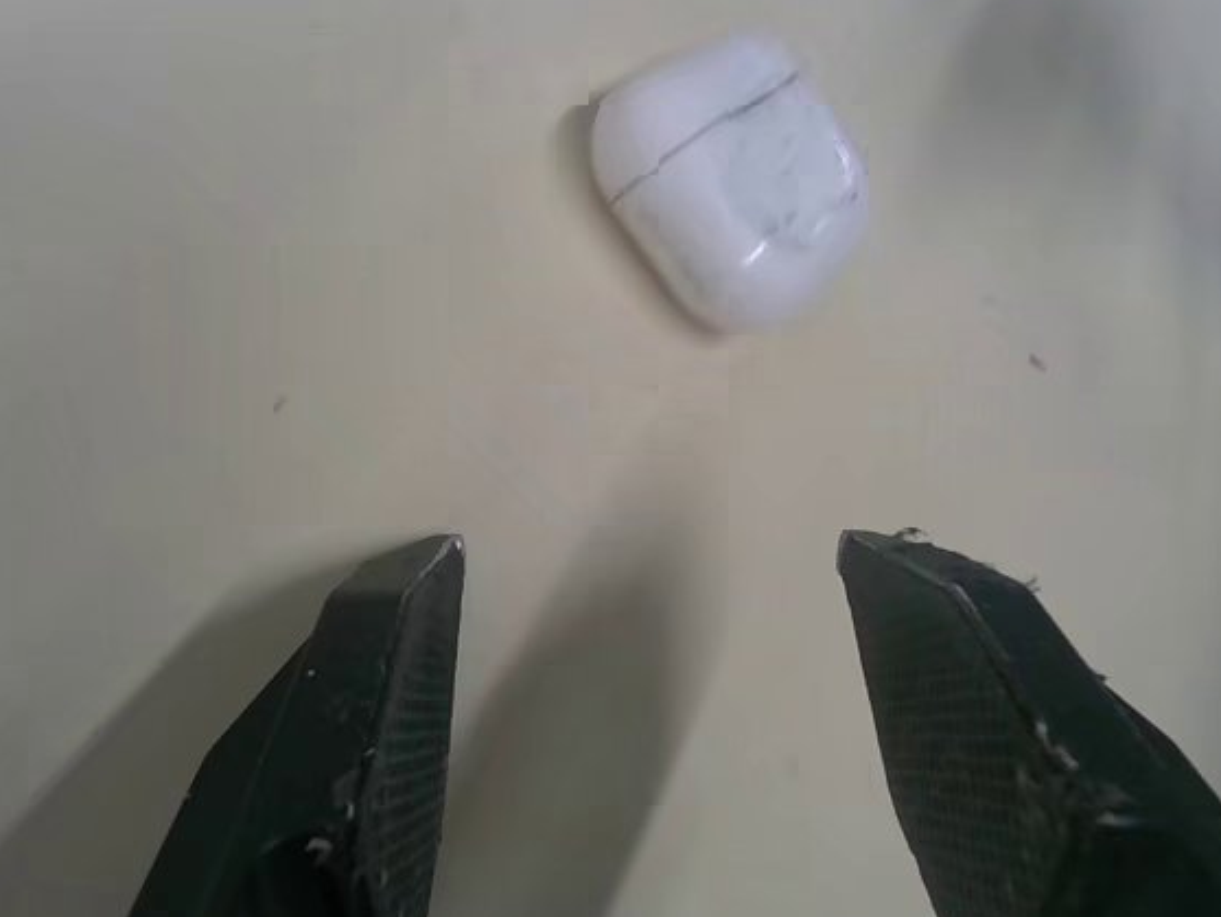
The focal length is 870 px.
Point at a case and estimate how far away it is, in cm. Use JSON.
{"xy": [731, 171], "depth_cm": 12.9}
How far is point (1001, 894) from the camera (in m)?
0.064
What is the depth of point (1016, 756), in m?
0.063
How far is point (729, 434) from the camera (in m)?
0.139
